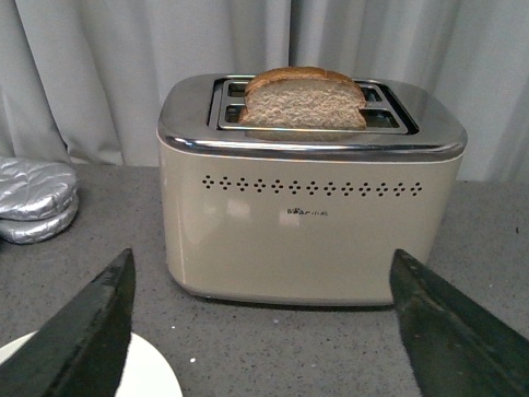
Q1. How far does the hand need to go straight ahead to be even with the toaster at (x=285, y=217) (millimeters)? No need to be exact.
A1. Roughly 208 mm.

Q2. For alignment with the bread, what lateral step should the arm take (millimeters)? No need to be exact.
A2. Right 50 mm.

Q3. Would the gripper still be short of the bread after advancing 500 mm in the direction it points?
A3. No.

Q4. Do we move right or left to line up with the toaster?
A4. Right.

